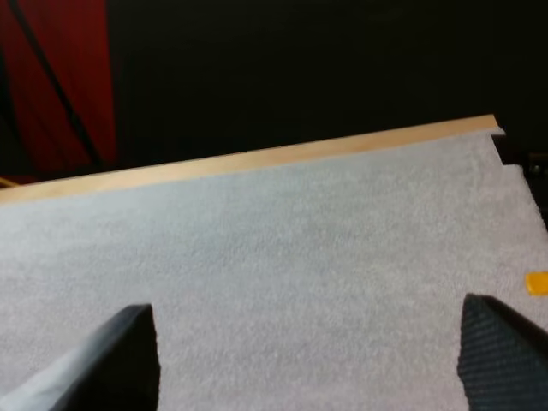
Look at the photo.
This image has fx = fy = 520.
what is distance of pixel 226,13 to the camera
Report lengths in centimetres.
The camera is 119.1cm from pixel 226,13.
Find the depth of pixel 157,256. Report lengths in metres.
0.705m.
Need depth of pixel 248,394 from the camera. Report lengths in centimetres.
Estimated at 48.6cm.
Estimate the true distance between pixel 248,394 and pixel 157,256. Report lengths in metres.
About 0.280m apart.
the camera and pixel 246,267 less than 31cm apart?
No
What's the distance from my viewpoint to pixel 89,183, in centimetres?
The depth is 78.7cm.
